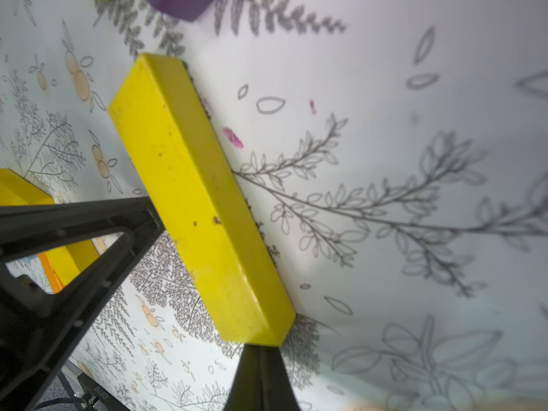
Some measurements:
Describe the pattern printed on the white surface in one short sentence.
It has line drawings of leafy branches and plants.
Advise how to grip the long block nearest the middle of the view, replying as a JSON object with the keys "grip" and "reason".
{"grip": "close the fingers across its narrow width", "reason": "its long flat sides give the fingers steady contact"}
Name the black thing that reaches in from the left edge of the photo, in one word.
Gripper
what depth is the long yellow block at (199, 199) at
The range from the camera to the long yellow block at (199, 199) is 6.7 cm.
The long yellow block at (199, 199) and the spot at pixel (163, 238): distance?
From the long yellow block at (199, 199) to the spot at pixel (163, 238) it is 5.4 cm.
The spot at pixel (163, 238) vs the spot at pixel (506, 328): how much deeper into the scene is the first?
From the viewpoint, the spot at pixel (163, 238) is farther than the spot at pixel (506, 328) by approximately 5.4 cm.
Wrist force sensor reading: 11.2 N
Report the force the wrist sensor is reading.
11.2 N
